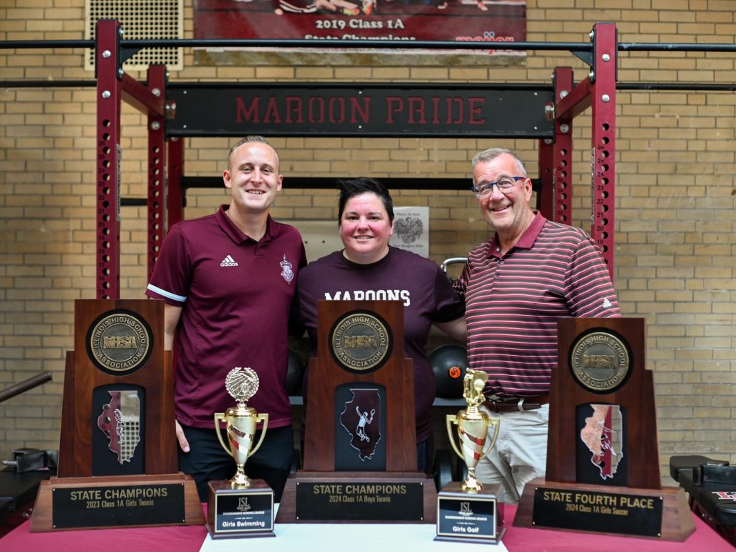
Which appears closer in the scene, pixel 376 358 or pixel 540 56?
pixel 376 358

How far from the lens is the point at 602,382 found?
181 cm

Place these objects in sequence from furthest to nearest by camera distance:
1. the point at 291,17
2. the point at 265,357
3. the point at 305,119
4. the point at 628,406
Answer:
the point at 291,17
the point at 305,119
the point at 265,357
the point at 628,406

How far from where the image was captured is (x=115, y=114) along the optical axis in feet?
9.37

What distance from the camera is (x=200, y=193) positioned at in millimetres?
4977

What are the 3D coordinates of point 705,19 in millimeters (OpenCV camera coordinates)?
(2311, -1753, 4964)

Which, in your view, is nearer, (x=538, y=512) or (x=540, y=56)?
(x=538, y=512)

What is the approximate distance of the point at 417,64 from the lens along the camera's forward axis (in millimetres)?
4967

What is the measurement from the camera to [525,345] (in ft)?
7.56

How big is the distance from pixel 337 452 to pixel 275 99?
195cm

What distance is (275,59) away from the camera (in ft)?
16.3

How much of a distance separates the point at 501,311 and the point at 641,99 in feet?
10.8

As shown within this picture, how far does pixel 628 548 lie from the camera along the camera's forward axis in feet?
5.49

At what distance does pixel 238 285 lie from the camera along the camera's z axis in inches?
94.1

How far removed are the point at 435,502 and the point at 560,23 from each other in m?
4.02

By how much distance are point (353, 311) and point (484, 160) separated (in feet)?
2.69

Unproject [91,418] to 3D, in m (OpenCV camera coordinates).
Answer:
(-0.71, 0.37, 1.88)

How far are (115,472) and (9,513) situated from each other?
1692 mm

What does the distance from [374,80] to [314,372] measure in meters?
3.41

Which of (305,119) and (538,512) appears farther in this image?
(305,119)

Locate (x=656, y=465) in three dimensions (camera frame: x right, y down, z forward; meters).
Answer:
(0.70, 0.46, 1.75)

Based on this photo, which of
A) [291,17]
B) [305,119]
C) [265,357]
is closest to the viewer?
[265,357]

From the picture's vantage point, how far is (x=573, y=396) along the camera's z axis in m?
1.82
